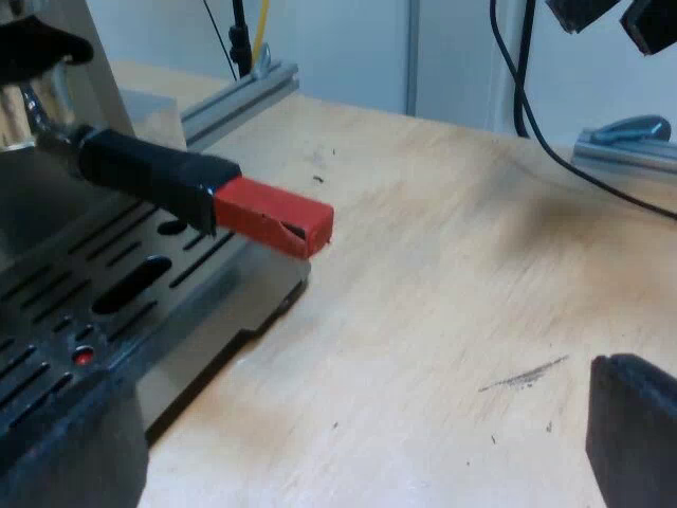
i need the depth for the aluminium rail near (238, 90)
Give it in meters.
approx. 0.689 meters
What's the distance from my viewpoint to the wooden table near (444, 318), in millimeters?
approx. 426 millimeters
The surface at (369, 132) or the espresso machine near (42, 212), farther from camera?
the surface at (369, 132)
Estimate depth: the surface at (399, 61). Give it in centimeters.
approx. 132.9 centimeters
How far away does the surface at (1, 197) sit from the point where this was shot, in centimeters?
approx. 37.0 centimeters
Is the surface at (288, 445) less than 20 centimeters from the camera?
no
